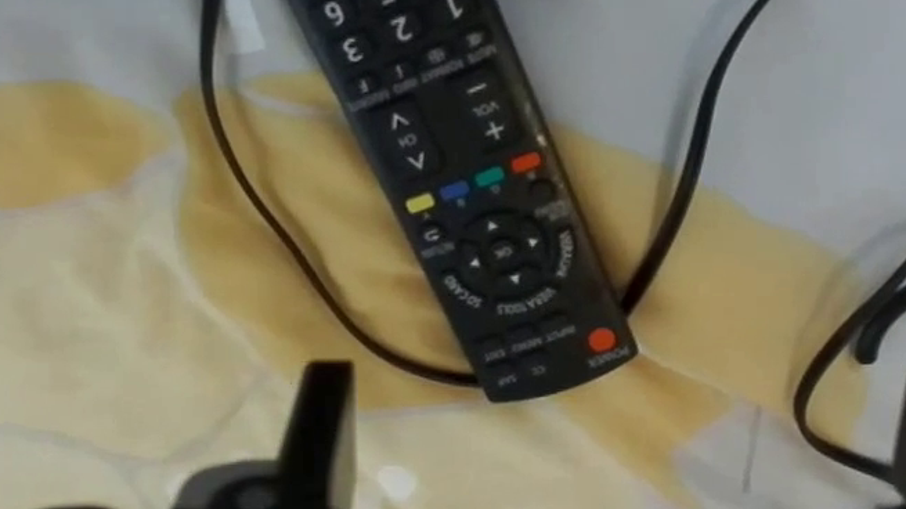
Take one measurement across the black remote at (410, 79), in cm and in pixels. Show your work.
True size: about 4.8 cm
Edge pixels: (344, 107), (509, 39)
Size in pixels = sqrt((509 - 344)^2 + (107 - 39)^2) = 178 px
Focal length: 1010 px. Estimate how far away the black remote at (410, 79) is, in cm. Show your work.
Distance = focal length * true size / size in pixels = 1010 * 4.8 / 178 = 27.2 cm
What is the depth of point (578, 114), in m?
0.289
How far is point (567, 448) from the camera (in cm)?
34.4
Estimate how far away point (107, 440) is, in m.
0.334
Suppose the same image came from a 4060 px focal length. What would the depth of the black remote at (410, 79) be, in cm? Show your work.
Distance = focal length * true size / size in pixels = 4060 * 4.8 / 178 = 109.5 cm
